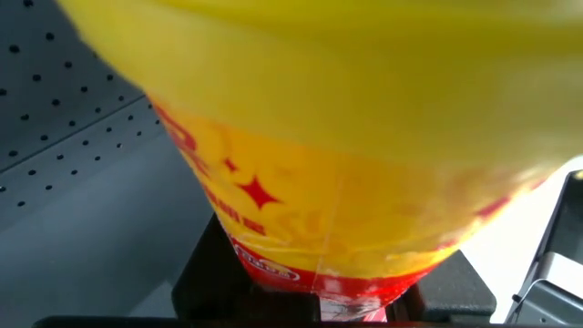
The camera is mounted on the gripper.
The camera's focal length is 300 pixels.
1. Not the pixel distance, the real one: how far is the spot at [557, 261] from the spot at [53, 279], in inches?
23.4
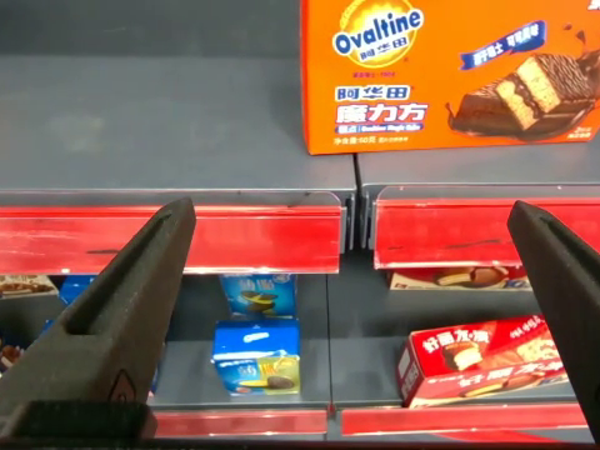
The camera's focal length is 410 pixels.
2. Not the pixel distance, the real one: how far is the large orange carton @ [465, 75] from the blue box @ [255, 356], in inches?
14.1
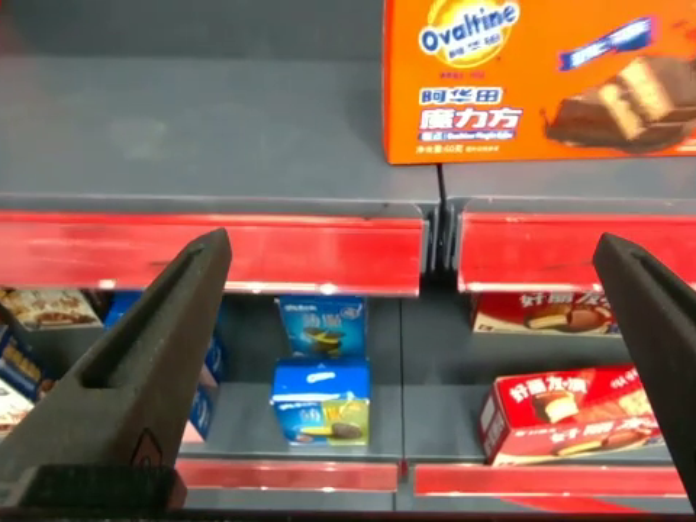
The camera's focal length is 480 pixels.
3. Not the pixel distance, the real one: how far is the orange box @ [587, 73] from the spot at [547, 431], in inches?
14.5
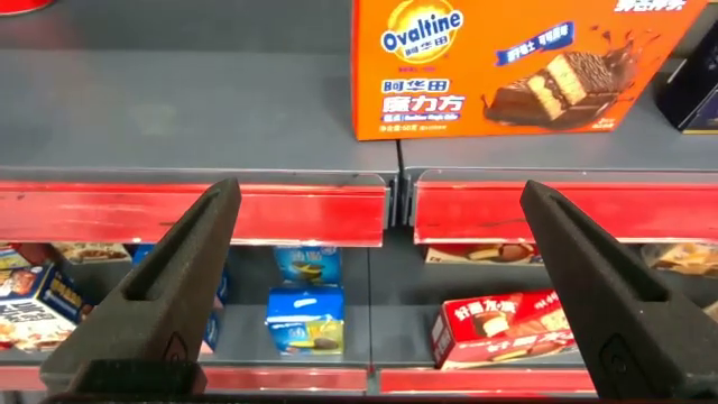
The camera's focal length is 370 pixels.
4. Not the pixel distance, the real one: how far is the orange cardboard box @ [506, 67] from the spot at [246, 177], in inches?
6.5
